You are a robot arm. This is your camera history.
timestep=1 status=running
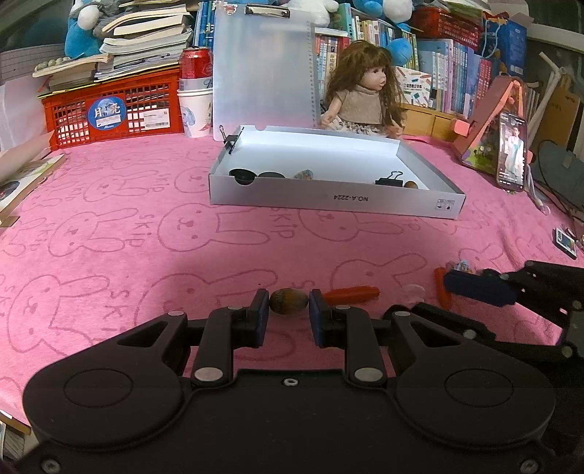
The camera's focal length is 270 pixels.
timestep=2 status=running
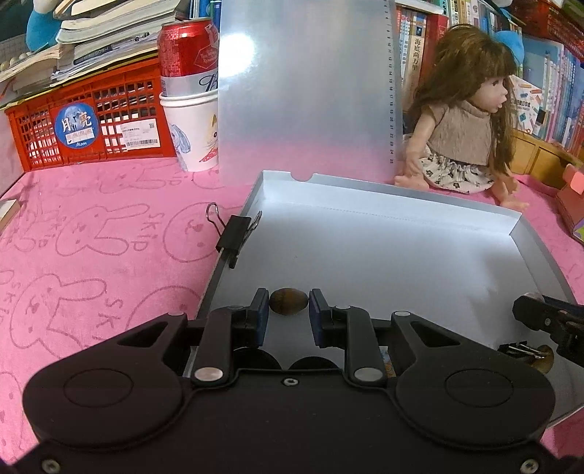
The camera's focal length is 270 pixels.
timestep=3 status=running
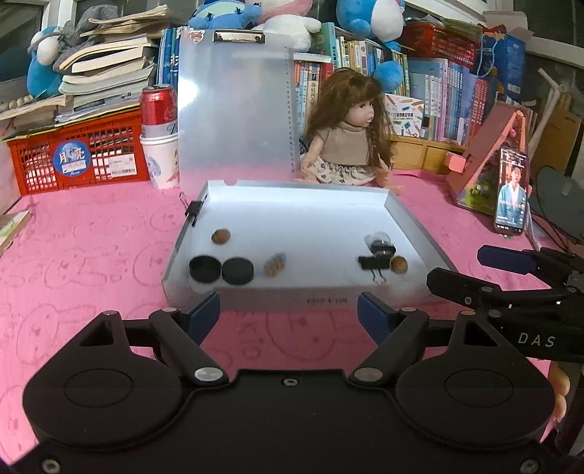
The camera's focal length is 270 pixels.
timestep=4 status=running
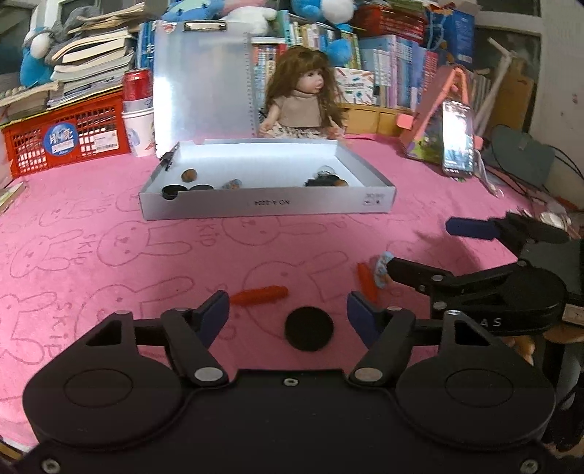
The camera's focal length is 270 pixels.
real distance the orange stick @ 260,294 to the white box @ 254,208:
12.3 centimetres.
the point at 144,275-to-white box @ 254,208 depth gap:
8.6 centimetres.
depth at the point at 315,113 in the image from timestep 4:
55.8 centimetres.
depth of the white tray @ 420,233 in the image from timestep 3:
34.0 centimetres.
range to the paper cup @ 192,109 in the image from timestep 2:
25.8 centimetres.
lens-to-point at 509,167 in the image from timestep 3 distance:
39.0 centimetres.
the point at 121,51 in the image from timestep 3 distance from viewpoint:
33.8 centimetres.
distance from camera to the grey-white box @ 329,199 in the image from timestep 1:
27.9 centimetres.
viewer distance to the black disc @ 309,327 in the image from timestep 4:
17.7 centimetres.
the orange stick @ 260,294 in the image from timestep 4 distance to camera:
19.5 centimetres.
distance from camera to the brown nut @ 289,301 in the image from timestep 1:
16.8 centimetres.
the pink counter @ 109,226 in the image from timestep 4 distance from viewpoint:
26.5 centimetres.
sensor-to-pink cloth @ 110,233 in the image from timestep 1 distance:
22.6 centimetres.
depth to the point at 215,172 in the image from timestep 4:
40.6 centimetres.
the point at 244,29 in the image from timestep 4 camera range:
49.7 centimetres.
